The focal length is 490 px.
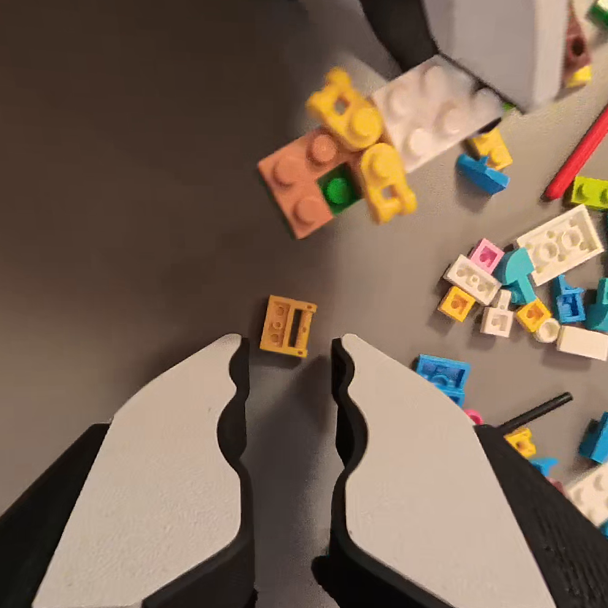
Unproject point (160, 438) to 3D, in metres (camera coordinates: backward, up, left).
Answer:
(-0.085, -0.025, 0.026)

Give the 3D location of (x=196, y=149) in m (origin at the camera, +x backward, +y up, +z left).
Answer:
(-0.150, 0.042, 0.031)

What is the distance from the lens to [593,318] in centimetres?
15.8

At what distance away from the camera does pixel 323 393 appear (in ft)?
0.491

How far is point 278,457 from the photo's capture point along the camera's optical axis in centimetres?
14.7

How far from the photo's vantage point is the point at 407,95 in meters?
0.098

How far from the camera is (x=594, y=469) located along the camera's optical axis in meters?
0.156

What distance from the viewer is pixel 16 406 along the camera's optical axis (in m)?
0.139

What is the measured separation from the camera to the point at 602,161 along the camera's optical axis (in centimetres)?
16.5

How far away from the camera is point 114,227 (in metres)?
0.146

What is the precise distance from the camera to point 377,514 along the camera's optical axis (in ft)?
0.233
